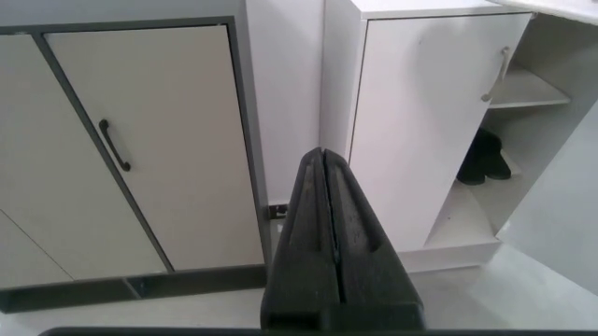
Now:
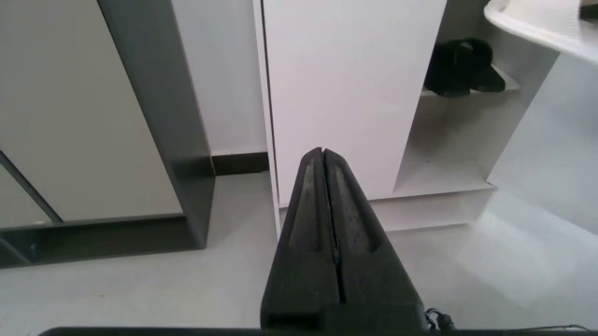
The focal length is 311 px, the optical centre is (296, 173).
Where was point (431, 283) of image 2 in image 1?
[451, 314]
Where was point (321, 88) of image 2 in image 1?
[384, 191]
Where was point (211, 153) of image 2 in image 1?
[269, 202]
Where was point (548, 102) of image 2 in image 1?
[543, 192]
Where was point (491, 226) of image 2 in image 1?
[498, 269]
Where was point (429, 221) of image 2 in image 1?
[448, 264]
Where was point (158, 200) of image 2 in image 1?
[250, 256]
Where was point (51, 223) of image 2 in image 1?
[167, 272]
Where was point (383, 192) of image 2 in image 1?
[415, 246]
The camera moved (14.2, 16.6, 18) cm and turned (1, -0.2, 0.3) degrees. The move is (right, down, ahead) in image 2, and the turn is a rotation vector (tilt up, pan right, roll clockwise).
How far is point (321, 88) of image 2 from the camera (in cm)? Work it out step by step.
Same point in image 1: (384, 191)
Lens distortion: small
With the camera's turn undone = (384, 191) rotated by (-1, 0.2, -0.3) degrees = (385, 196)
Shift in y = 196 - 88 = 108 px
Pixels from centre = 196 - 173 = 23 px
Depth = (focal length · move down - pixels from centre · move ahead) / shift = (311 · 16.6 - 23 · 18) / 108 = (5162.6 - 414) / 108 = 4748.6 / 108 = 44.0 cm
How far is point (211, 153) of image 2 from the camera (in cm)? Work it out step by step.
Same point in image 1: (269, 202)
Lens distortion: small
With the camera's turn undone = (269, 202) rotated by (-1, 0.2, -0.3) degrees = (270, 208)
Shift in x = 270 - 211 = 59 px
Pixels from centre = 270 - 296 = -26 px
Depth = (focal length · move right - pixels from centre · move ahead) / shift = (311 · 14.2 - (-26) · 18) / 59 = (4416.2 - (-468)) / 59 = 4884.2 / 59 = 82.8 cm
